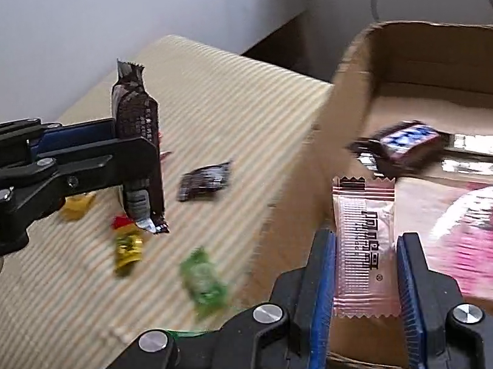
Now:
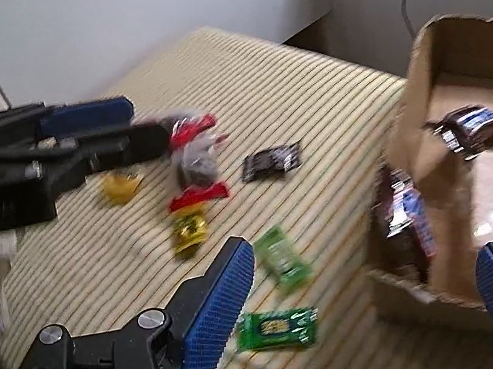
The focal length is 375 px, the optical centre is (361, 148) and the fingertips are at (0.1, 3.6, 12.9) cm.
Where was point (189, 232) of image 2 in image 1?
[126, 250]
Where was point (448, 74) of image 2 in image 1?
[392, 84]
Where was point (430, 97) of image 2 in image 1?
[367, 110]
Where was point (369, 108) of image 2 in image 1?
[306, 123]
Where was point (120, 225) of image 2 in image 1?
[73, 241]
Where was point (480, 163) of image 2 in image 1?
[400, 190]
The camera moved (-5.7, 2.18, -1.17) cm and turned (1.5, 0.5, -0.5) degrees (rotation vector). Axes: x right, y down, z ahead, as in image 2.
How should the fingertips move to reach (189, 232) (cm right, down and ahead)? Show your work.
Same point in image 1: (126, 250)
Lens distortion: too large to triangulate
Depth by eye ≈ 24.2 cm
Right of the camera ≈ -12.2 cm
Down from the camera ≈ 6.0 cm
Offset = (right, down, depth) − fingertips = (-12.2, 6.0, 24.2) − (0.1, 3.6, 12.9) = (-12.3, 2.4, 11.3) cm
Would the fingertips close on that exact spot? no
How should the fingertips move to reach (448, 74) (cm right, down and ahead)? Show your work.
Same point in image 1: (392, 84)
Lens distortion: small
Corrected for the turn = (392, 84) rotated by (-1.5, -0.5, 0.5) degrees = (389, 94)
Parallax in x = 389 − 448 = -59 px
Pixels from centre = 389 − 361 = 28 px
Depth = (focal length × move right − pixels from centre × move ahead) ÷ parallax = (375 × (-5.7) − 28 × (-1.17)) ÷ (-59) = (-2137.5 − (-32.76)) ÷ (-59) = -2104.74 ÷ (-59) = 35.7 cm
Right of the camera ≈ 8.5 cm
Down from the camera ≈ -7.2 cm
Offset = (right, down, depth) − fingertips = (8.5, -7.2, 35.7) − (0.1, 3.6, 12.9) = (8.4, -10.8, 22.8) cm
Would the fingertips close on that exact spot? no
